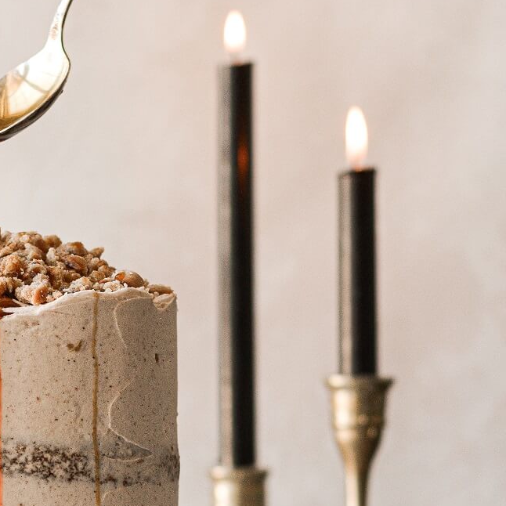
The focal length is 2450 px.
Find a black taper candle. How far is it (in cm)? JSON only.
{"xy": [236, 269], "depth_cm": 134.3}
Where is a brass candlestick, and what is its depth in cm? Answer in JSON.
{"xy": [357, 462], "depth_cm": 136.3}
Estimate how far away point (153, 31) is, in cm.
169.0
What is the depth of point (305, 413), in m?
1.70
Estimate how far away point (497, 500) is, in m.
1.68
